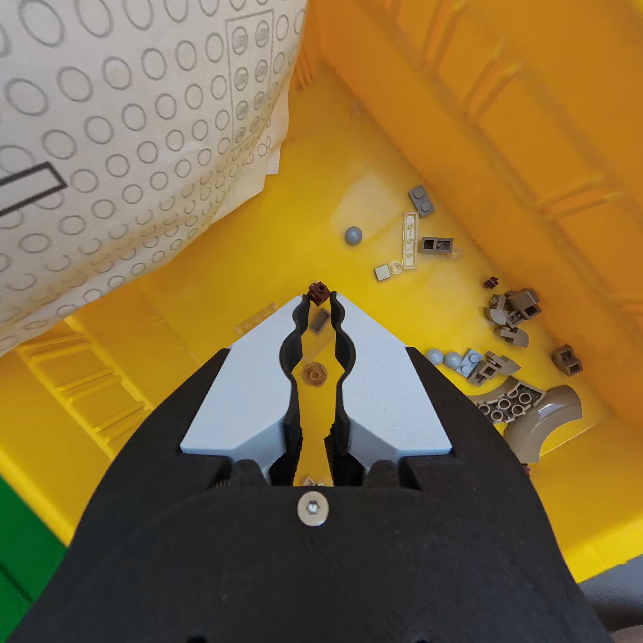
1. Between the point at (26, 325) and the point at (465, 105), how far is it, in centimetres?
16.8
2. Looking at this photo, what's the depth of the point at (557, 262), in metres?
0.115
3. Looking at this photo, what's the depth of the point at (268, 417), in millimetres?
71
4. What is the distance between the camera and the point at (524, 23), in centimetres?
6.8
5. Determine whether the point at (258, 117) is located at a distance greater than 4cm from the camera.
yes
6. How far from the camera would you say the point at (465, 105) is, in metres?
0.099
